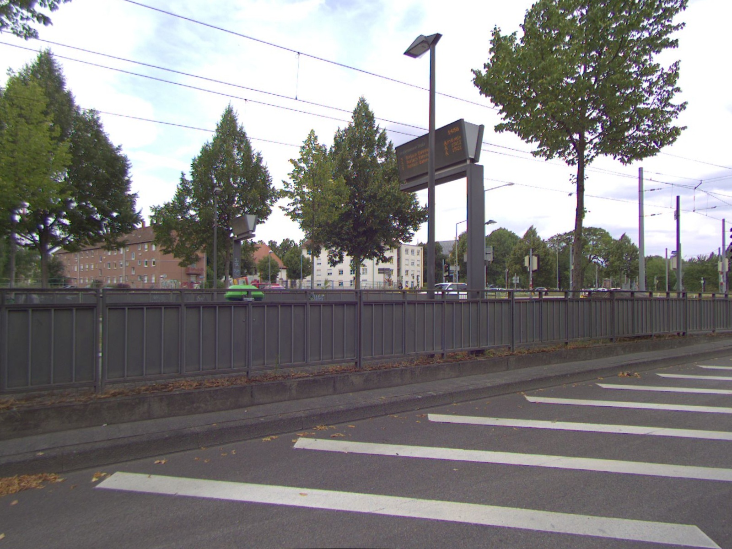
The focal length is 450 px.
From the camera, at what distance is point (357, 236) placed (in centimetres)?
3239

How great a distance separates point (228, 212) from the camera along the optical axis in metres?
30.6

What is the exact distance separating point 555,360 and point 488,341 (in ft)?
4.30

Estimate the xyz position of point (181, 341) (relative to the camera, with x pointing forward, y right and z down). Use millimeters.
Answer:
(4448, -1860, 650)

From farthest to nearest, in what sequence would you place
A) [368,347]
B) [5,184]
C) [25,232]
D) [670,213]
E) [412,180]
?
1. [25,232]
2. [5,184]
3. [670,213]
4. [412,180]
5. [368,347]

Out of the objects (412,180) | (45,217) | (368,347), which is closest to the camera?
(368,347)

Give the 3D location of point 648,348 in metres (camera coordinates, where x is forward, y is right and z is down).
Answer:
(8.95, 5.42, 1.37)

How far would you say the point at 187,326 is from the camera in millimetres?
4518

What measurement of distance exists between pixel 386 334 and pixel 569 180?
5.58m

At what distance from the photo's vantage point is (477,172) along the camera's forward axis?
7114mm

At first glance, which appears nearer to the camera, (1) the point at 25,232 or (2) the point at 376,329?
(2) the point at 376,329

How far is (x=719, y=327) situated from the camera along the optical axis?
12032 millimetres

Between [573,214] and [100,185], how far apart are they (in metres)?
22.9

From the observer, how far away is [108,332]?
13.3 feet

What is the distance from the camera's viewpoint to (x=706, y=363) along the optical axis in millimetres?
8154

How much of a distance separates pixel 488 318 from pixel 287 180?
12932 millimetres

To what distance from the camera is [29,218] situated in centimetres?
2374

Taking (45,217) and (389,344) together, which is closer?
(389,344)

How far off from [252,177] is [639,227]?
83.2ft

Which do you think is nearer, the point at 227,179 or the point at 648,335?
the point at 648,335

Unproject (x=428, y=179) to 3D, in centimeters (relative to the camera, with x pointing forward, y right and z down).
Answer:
(641, 88, -129)

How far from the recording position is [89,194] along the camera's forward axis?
2282cm

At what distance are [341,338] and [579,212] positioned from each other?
5.93 metres
